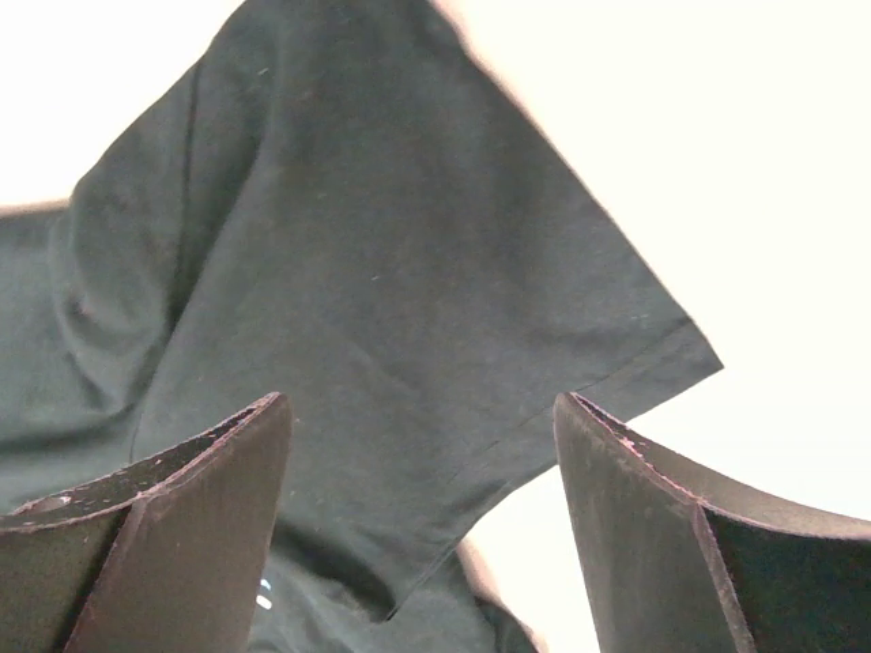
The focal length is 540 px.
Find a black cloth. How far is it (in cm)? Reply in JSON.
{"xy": [334, 225], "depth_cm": 19.2}
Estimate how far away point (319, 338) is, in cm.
20.9
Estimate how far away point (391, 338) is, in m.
0.208
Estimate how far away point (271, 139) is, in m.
0.182
